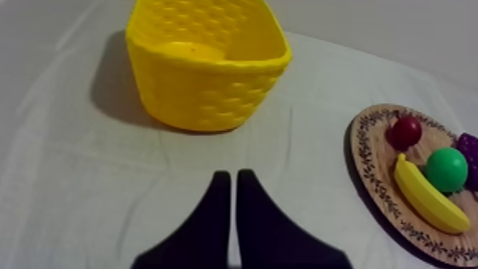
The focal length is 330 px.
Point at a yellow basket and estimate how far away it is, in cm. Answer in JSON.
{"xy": [199, 98], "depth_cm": 35.6}
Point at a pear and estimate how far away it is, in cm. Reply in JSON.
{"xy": [446, 169], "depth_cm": 38.2}
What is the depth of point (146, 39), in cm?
47.2
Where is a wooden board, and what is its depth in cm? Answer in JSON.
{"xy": [372, 162], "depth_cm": 42.8}
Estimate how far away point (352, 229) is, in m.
0.344
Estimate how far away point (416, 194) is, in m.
0.374
